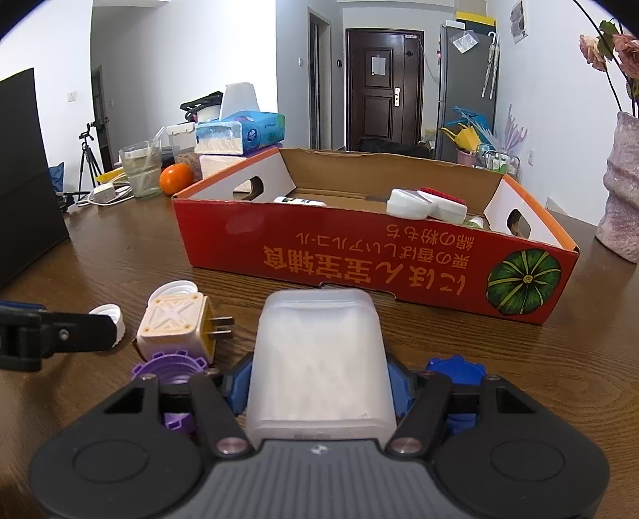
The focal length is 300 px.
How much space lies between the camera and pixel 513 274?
0.578 feet

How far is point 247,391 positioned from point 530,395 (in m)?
0.168

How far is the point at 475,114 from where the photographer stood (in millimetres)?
1952

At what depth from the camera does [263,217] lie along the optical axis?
0.209m

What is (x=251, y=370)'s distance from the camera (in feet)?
0.375

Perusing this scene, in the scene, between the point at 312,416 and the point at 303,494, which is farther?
the point at 312,416

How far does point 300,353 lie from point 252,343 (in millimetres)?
85

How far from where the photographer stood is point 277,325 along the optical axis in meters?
0.128

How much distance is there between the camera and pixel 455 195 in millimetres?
363

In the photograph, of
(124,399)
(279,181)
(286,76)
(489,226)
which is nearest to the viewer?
(124,399)

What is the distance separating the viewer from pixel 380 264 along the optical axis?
0.675 ft

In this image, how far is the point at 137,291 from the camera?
239 mm

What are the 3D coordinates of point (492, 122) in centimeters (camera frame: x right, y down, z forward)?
(163.1, -157.7, 214.6)

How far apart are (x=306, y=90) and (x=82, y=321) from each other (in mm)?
3549

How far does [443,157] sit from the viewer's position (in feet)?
8.453

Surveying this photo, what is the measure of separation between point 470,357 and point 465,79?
2982 millimetres

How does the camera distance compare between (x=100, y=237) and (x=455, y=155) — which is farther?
(x=455, y=155)

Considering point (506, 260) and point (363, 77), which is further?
point (363, 77)

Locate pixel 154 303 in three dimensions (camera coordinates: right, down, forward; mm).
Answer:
(-110, 10, 175)

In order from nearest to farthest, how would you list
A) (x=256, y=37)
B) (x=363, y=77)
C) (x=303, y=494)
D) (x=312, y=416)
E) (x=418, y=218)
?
(x=303, y=494) → (x=312, y=416) → (x=418, y=218) → (x=256, y=37) → (x=363, y=77)

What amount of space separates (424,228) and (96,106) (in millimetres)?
5013

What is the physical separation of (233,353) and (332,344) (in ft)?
0.299

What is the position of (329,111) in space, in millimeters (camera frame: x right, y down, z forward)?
(117, -2394, 3504)
